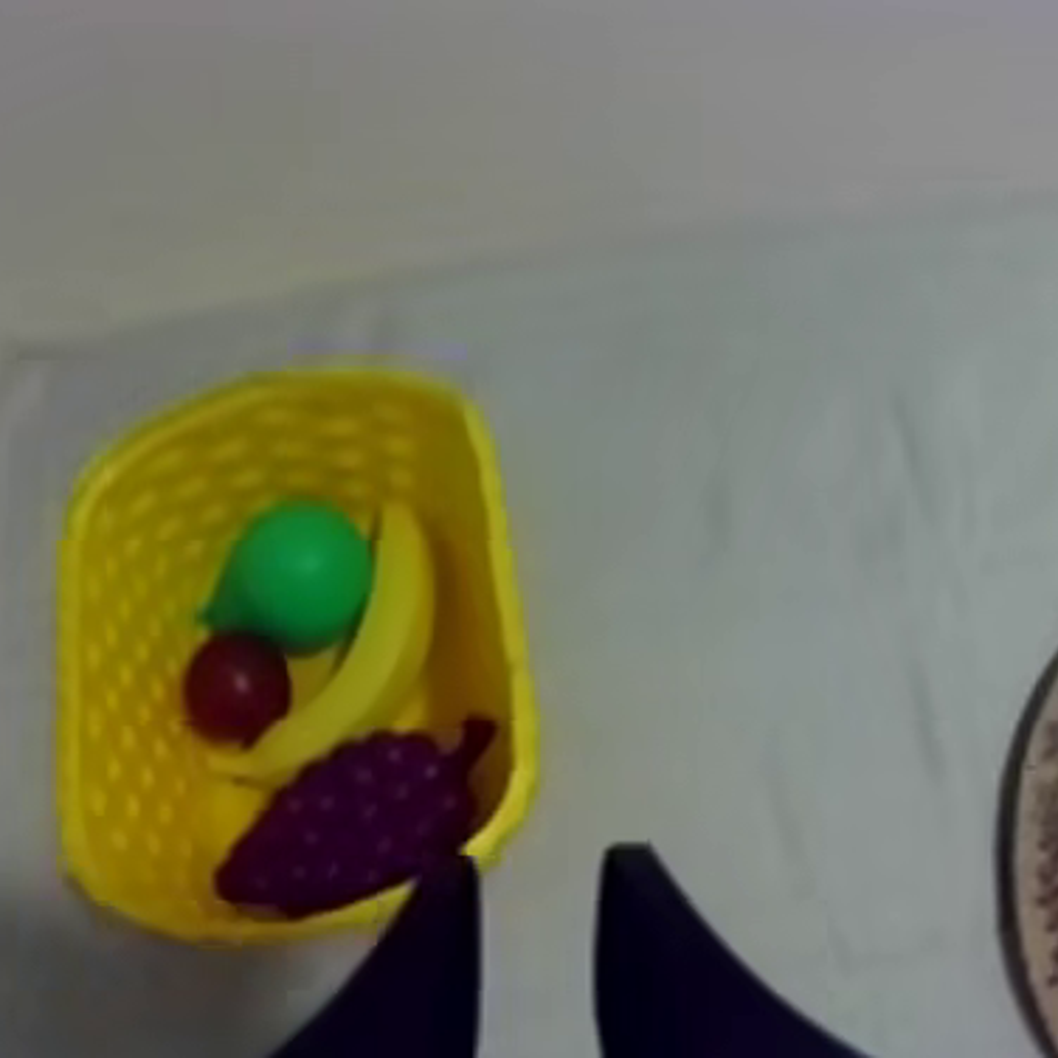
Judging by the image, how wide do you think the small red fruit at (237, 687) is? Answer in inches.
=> about 1.9 inches
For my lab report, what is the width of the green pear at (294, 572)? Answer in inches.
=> about 2.6 inches
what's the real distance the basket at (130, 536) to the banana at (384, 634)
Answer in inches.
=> about 4.8 inches
